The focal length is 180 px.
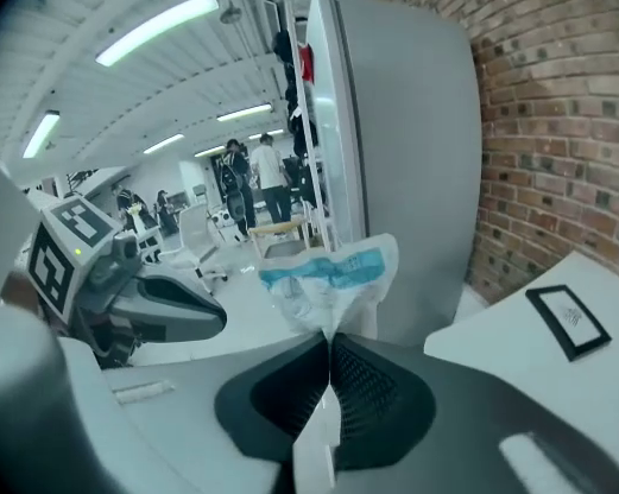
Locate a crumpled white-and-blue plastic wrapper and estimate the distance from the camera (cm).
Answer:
(323, 279), 11.2 cm

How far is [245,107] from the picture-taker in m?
3.139

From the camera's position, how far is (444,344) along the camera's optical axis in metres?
0.184

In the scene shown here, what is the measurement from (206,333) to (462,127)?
0.797 meters

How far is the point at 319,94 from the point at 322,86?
3.60 inches

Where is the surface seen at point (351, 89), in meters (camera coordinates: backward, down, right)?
(-0.367, -0.409, 0.094)

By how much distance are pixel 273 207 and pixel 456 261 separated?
2.397 meters

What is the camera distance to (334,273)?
113 millimetres

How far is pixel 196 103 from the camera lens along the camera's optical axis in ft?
8.487

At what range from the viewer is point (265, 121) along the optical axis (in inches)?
137.79

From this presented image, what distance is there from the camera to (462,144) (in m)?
0.418

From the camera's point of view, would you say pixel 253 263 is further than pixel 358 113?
Yes

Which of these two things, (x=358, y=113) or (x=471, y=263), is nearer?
(x=358, y=113)

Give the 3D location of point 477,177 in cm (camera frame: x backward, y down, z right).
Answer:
(-46.3, -26.0, 60.2)

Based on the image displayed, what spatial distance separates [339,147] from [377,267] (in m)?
0.453

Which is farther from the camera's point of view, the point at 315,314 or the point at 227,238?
the point at 227,238

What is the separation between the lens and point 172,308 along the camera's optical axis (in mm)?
137

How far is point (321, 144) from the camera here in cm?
75.6
